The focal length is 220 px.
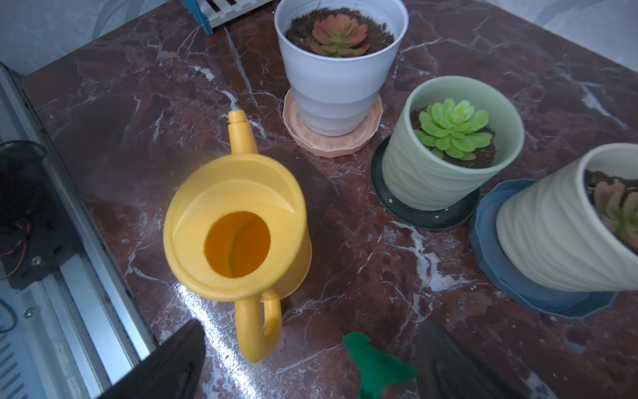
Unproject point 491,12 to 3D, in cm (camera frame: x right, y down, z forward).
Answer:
(32.3, -31.5, 40.1)

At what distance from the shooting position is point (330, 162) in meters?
0.299

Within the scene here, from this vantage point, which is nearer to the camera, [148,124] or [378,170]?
[378,170]

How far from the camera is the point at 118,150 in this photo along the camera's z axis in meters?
0.317

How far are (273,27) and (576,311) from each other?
0.543 metres

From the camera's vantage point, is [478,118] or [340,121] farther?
[340,121]

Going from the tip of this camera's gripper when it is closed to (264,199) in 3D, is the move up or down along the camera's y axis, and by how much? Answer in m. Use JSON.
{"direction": "up", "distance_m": 0.052}

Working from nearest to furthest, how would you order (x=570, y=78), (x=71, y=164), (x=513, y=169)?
(x=513, y=169)
(x=71, y=164)
(x=570, y=78)

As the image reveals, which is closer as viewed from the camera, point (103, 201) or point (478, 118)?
point (478, 118)

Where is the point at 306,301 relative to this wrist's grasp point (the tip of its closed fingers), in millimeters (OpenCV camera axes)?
(-6, 48, 143)

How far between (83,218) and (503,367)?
488mm

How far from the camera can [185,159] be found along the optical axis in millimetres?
308

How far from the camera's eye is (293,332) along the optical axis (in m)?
0.228

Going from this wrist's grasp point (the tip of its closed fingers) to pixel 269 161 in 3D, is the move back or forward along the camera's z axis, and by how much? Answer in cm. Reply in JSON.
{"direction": "forward", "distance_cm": 6.7}

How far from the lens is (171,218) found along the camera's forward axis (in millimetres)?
150

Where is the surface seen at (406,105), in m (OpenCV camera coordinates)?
(0.089, -0.083, 0.208)

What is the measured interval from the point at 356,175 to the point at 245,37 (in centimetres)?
31.5

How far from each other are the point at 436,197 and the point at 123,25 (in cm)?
60.3

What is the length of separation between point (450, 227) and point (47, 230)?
465 mm

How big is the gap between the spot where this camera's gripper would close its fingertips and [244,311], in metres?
0.061

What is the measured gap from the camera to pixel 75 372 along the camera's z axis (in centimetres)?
21.8

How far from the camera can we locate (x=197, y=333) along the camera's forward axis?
0.281 feet

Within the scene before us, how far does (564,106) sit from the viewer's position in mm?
320

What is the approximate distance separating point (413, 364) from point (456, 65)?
39.9 centimetres

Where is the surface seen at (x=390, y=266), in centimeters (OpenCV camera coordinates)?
(8.8, 6.7, 24.8)

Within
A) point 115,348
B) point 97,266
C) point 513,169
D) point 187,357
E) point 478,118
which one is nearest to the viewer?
point 187,357

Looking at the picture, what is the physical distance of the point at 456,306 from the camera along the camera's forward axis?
0.232 m
